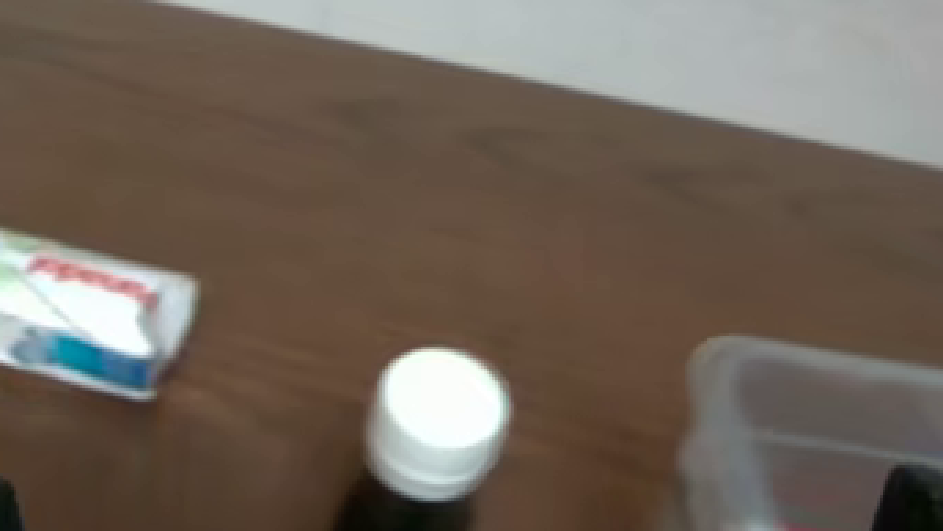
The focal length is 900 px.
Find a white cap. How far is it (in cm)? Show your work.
Pixel: (435, 430)
Opposite edges: (418, 499), (456, 350)
Apparent span = sqrt((456 - 418)^2 + (499 - 350)^2) = 154 px
Actual span ≈ 3.5 cm
Distance = focal length * actual span / apparent span = 900 * 3.5 / 154 = 20.5 cm
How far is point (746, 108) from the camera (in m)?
0.629
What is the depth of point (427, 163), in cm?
50.5
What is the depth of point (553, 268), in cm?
44.8
